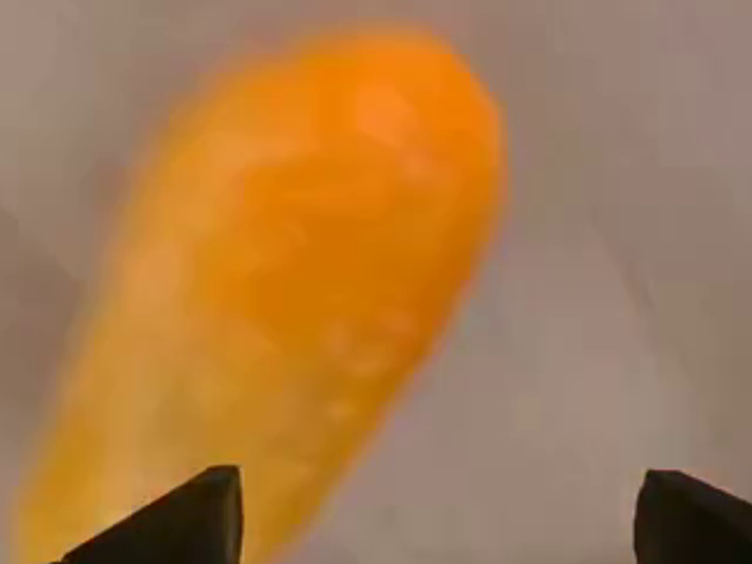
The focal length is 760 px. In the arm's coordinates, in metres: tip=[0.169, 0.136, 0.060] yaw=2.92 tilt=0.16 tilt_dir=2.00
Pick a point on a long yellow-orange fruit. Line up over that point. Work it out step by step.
Long yellow-orange fruit: at (276, 294)
Going straight down, the gripper lands at: (393, 354)
Offset right in the image ~ -0.023 m
Offset up in the image ~ 0.015 m
Image right, in the arm's axes = (cos(yaw), sin(yaw)) = (cos(2.92), sin(2.92)) = (-0.976, 0.220)
Image up, in the arm's axes = (-sin(yaw), cos(yaw)) = (-0.220, -0.976)
Move = offset right * image right + offset up * image up = -0.023 * (-0.976, 0.220) + 0.015 * (-0.220, -0.976) = (0.019, -0.020) m
New position = tip + move = (0.169, 0.136) + (0.019, -0.020) = (0.188, 0.116) m
Length of the move = sqrt(0.019**2 + (-0.020)**2) = 0.028 m
Lined up before the move (within 0.02 m)? 0.028 >= 0.02, so no
